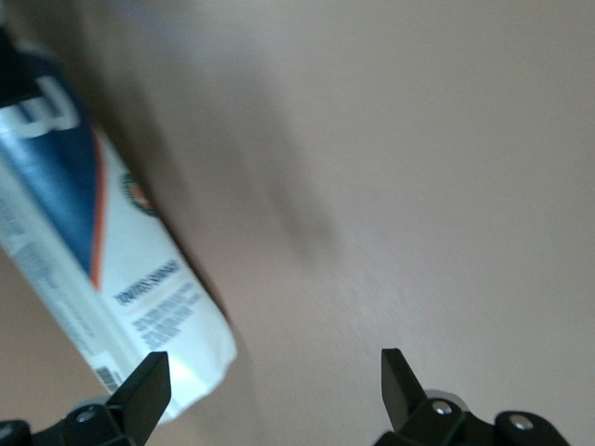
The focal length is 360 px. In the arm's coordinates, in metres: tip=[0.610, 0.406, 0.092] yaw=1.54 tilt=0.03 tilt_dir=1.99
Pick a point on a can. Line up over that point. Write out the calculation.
Can: at (103, 252)
Going straight down, the gripper lands at: (279, 296)
Gap right in the picture: about -0.093 m
Gap up in the picture: about 0.043 m
Picture right, in the arm's axes = (cos(yaw), sin(yaw)) = (cos(1.54), sin(1.54)) = (0.031, 1.000)
Picture up, in the arm's axes = (-sin(yaw), cos(yaw)) = (-1.000, 0.031)
Move = gap right * picture right + gap up * picture up = -0.093 * (0.031, 1.000) + 0.043 * (-1.000, 0.031) = (-0.046, -0.092) m
New position = tip + move = (0.610, 0.406) + (-0.046, -0.092) = (0.564, 0.314) m
Length of the move = sqrt((-0.046)^2 + (-0.092)^2) = 0.103 m
Lined up to begin with (within 0.02 m)? 0.103 >= 0.02, so no
